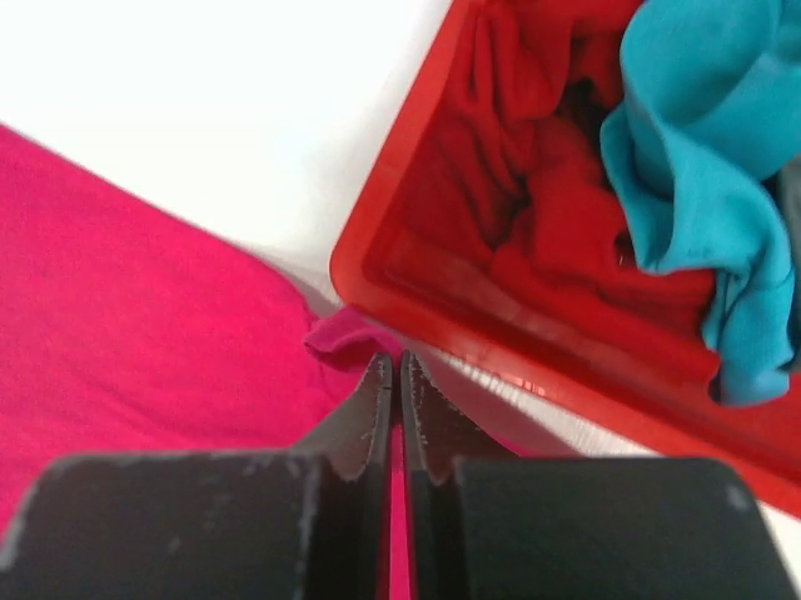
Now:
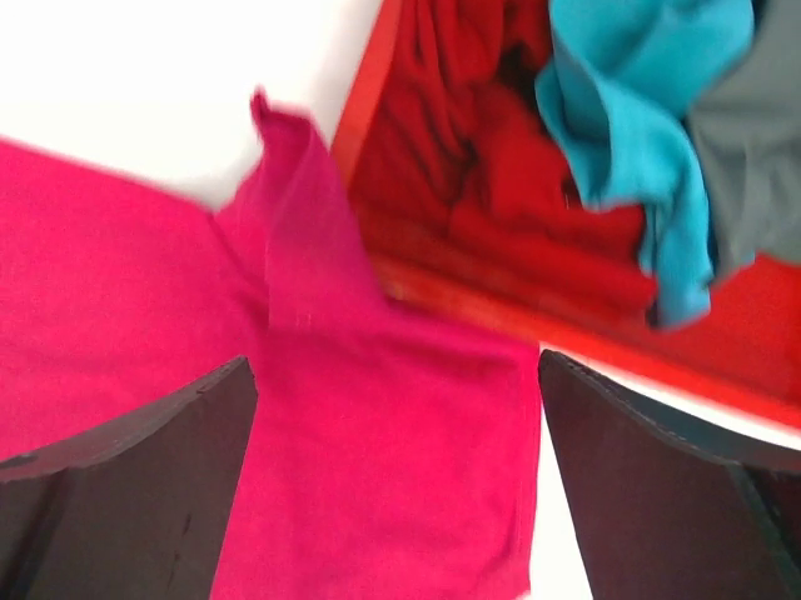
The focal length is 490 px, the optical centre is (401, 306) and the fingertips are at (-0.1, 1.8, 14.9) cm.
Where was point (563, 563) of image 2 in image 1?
out of view
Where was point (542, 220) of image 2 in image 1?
[591, 276]
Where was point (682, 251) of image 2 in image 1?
[755, 329]
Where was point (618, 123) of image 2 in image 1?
[686, 183]
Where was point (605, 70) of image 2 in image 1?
[676, 122]
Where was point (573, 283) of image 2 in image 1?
[622, 347]
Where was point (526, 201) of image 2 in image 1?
[572, 255]
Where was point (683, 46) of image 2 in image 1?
[780, 99]
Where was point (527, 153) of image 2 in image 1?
[582, 201]
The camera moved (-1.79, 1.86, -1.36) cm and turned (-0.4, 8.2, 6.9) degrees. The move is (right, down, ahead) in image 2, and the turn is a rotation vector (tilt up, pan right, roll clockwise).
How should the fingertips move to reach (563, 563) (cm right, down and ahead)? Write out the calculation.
In image 1: out of view, so can't triangulate
Depth by eye: about 31.6 cm
Right of the camera: about 10.6 cm
Down from the camera: about 16.7 cm
From the fingertips = (right, down, depth) - fingertips = (10.6, 16.7, 31.6) - (-0.1, 1.8, 14.9) = (10.7, 14.9, 16.7) cm
Between the fingers? no
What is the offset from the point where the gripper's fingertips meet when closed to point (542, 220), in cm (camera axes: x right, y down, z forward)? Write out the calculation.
In image 1: (591, 276)
Lens distortion: small
With the camera's turn undone = (591, 276) rotated by (0.4, -8.2, -6.9) degrees = (509, 256)
Shift in y = 256 - 220 = 36 px
Pixels from centre = 256 - 306 = -50 px
Depth = (focal length * move down - pixels from centre * move ahead) / shift = (490 * 1.86 - (-50) * (-1.36)) / 36 = (911.4 - 68) / 36 = 843.4 / 36 = 23.4 cm
Right of the camera = (x - centre x) * depth / focal length = (542 - 401) * 23.4 / 490 = 6.7 cm
Down from the camera = (y - centre y) * depth / focal length = (220 - 306) * 23.4 / 490 = -4.1 cm
From the fingertips = (right, down, depth) - fingertips = (6.7, -4.1, 23.4) - (-0.1, 1.8, 14.9) = (6.8, -5.9, 8.5) cm
Between the fingers? no
